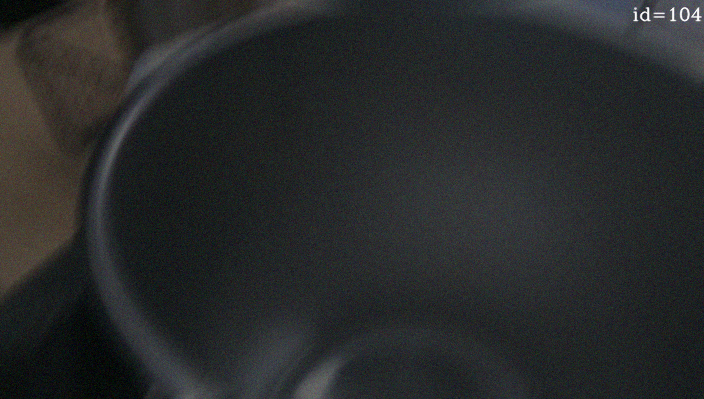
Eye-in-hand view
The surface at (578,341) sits 4 inches from the camera.
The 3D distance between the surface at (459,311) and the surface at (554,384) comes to 1 inch.
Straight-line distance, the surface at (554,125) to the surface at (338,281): 2 inches.
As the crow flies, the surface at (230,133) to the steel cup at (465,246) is 2 inches.
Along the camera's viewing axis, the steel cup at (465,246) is 5 inches out.
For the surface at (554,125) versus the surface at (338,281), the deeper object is the surface at (338,281).
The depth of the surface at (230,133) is 4 inches.
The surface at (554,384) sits 5 inches from the camera.
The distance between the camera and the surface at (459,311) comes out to 5 inches.
